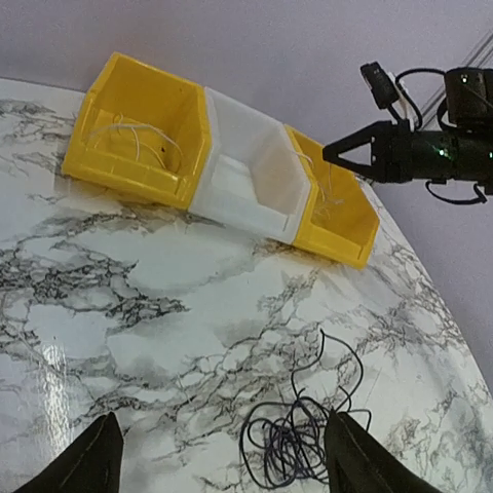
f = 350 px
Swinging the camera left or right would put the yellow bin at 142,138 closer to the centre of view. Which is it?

left

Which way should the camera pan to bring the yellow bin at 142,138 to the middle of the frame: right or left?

left

